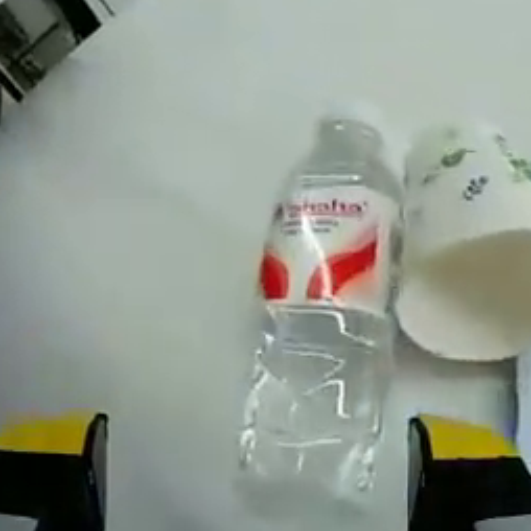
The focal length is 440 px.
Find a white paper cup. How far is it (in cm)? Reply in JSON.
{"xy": [498, 272], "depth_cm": 12.1}
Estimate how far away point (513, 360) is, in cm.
15.4
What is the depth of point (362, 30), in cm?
29.8
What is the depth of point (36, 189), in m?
0.321
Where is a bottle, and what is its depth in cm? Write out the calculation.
Position in the image: (327, 266)
Edge pixels: (262, 292), (388, 307)
Size in pixels = √((388 − 262)² + (307 − 292)²) = 127 px
Real size ≈ 4.4 cm
Depth = focal length × real size / size in pixels = 440 × 4.4 / 127 = 15.2 cm
